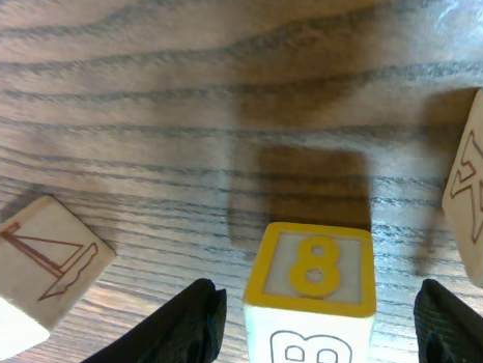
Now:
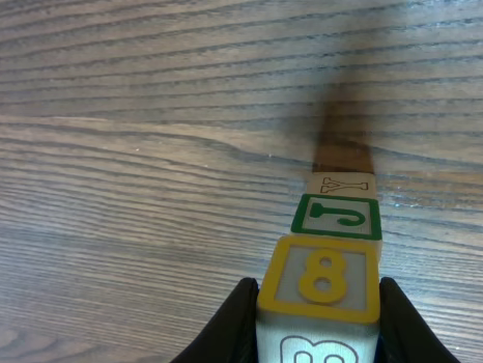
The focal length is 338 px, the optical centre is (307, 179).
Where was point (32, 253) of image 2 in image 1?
out of view
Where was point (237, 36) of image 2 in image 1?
out of view
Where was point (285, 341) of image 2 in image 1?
moved
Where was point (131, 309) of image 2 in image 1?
out of view
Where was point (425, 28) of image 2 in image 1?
out of view
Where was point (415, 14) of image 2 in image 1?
out of view
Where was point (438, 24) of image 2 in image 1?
out of view
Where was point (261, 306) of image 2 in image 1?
on the gripper
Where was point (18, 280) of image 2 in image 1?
out of view
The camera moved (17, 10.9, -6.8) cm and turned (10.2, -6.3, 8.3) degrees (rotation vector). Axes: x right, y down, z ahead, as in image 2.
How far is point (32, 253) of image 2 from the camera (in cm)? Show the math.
In image 1: out of view, so can't triangulate
Depth ≈ 21.5 cm
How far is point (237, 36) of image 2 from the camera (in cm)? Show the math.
In image 1: out of view, so can't triangulate
Depth ≈ 14.6 cm
